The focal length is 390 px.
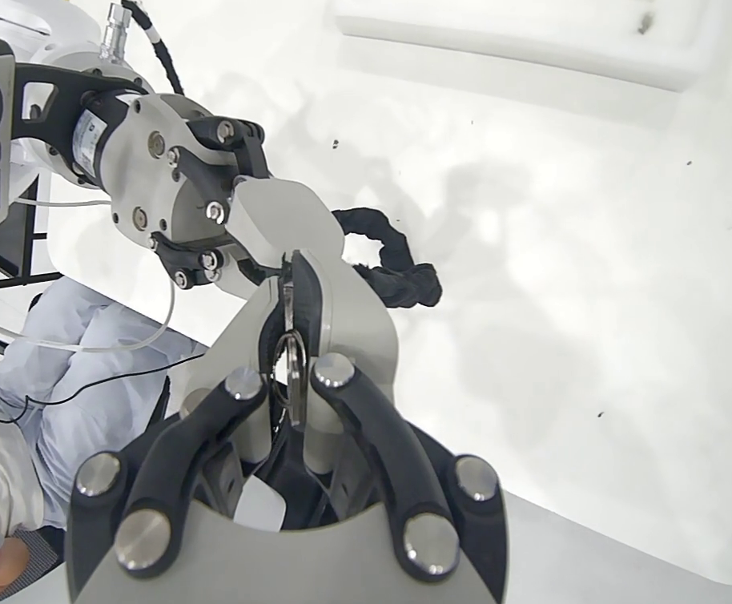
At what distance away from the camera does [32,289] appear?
1504 mm

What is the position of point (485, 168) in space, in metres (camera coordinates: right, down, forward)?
(0.111, -0.124, 0.367)

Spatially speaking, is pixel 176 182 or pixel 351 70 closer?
pixel 176 182

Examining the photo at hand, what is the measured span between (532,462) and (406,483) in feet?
1.297

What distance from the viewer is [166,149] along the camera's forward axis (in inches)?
6.00

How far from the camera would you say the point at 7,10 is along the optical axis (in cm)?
17.4

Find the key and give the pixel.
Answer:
[291,370]

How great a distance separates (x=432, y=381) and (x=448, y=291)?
9.7 centimetres

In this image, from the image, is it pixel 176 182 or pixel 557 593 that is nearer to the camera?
pixel 176 182

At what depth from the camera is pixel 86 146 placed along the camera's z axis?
0.538ft

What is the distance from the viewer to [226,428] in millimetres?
74

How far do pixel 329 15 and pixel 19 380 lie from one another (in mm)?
898

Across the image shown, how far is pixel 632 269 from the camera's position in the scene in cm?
35.3

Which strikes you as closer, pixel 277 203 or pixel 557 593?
pixel 277 203

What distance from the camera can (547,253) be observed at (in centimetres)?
36.8

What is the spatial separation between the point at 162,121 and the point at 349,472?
15.7 centimetres

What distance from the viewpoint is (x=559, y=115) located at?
34.3 cm

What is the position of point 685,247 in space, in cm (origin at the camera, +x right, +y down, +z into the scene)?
(26.3, -4.5, 33.9)
